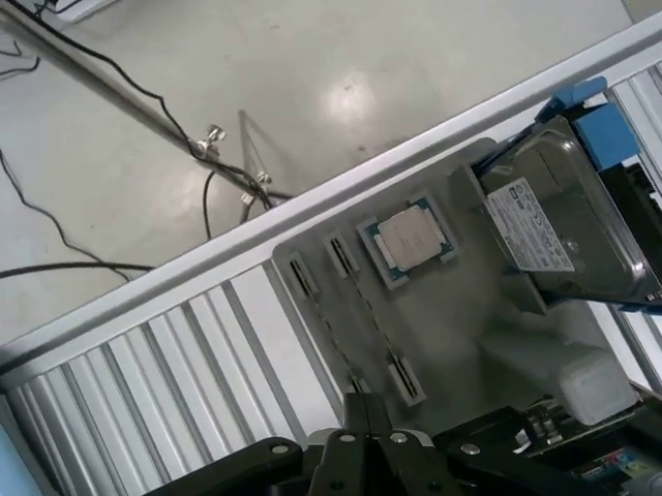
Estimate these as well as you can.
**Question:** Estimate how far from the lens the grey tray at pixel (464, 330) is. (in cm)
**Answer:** 32.9

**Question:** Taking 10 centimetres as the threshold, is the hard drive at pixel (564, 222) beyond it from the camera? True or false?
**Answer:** true

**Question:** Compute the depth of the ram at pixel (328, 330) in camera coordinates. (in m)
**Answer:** 0.333

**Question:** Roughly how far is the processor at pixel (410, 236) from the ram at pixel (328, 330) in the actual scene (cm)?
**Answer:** 10.0

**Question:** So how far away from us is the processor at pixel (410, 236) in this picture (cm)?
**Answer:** 32.0

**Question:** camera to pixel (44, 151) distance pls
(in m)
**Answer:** 1.268

